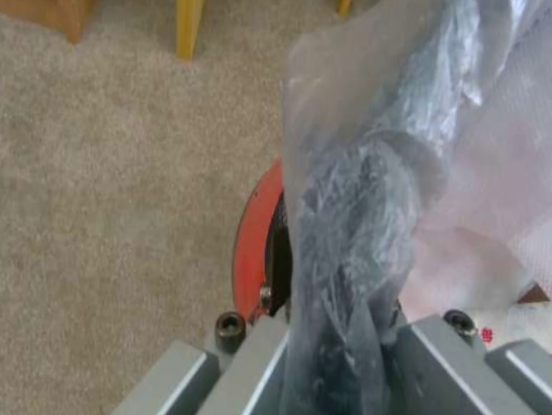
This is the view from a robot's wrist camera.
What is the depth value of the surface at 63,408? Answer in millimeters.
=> Estimated at 360 millimeters.
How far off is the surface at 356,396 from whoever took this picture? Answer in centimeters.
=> It's 8.3 centimeters away.
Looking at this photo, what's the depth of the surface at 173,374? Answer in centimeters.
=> Estimated at 7.7 centimeters.
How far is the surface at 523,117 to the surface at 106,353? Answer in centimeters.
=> Straight line: 41.1 centimeters.
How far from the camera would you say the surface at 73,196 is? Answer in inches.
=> Its depth is about 17.8 inches.
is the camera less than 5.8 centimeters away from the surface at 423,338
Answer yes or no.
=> No.
